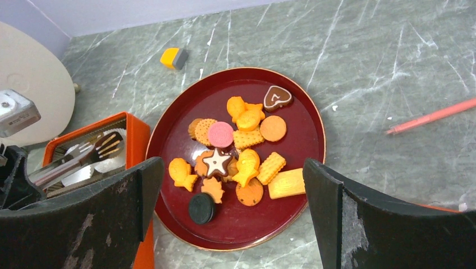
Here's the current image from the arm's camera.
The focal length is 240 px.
Input: Excluding the object nearer the right edge of the view, which one remains, the small yellow block located at (286, 184) or the dark round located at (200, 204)?
A: the small yellow block
B: the dark round
Output: B
Input: Suppose the dark round is pushed on its left side, camera view. Does it slide toward the orange cookie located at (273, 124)?
A: no
B: yes
Output: B
